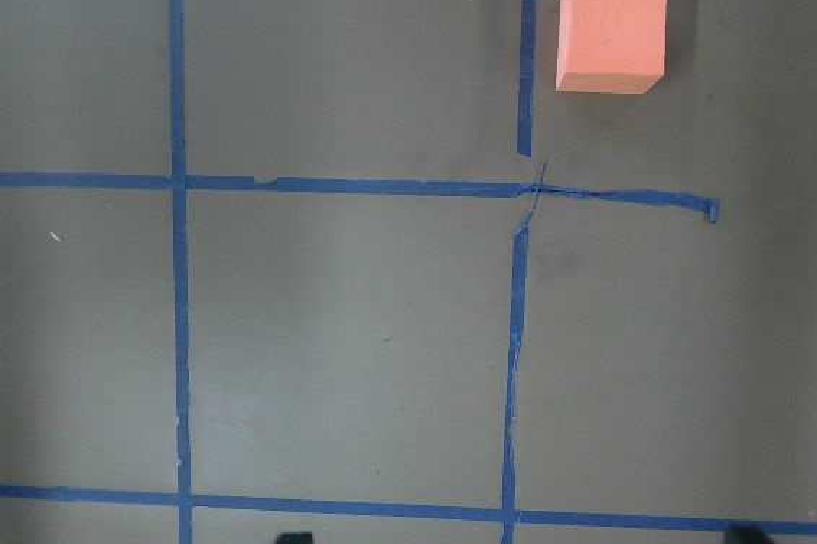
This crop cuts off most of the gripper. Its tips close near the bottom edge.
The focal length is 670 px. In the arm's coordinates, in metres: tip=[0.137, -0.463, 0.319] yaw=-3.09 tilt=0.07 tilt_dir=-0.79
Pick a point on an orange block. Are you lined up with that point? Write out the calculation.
Orange block: at (615, 26)
Where the gripper would land: (503, 353)
Error right in the picture ≈ 0.069 m
Error up in the picture ≈ 0.203 m
Picture right, in the arm's axes = (cos(yaw), sin(yaw)) = (cos(-3.09), sin(-3.09)) = (-0.999, -0.052)
Picture up, in the arm's axes = (-sin(yaw), cos(yaw)) = (0.052, -0.999)
Move = error right × picture right + error up × picture up = 0.069 × (-0.999, -0.052) + 0.203 × (0.052, -0.999) = (-0.058, -0.206) m
Goal = tip + move = (0.137, -0.463) + (-0.058, -0.206) = (0.079, -0.669) m
Distance to move = √((-0.058)² + (-0.206)²) = 0.214 m
Lined up (within 0.02 m)? 0.214 ≥ 0.02, so no
